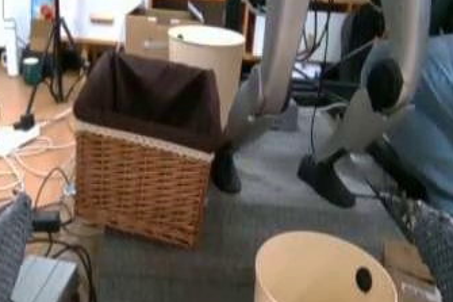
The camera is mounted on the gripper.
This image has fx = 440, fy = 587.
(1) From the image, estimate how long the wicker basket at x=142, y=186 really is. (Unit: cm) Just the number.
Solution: 29.4
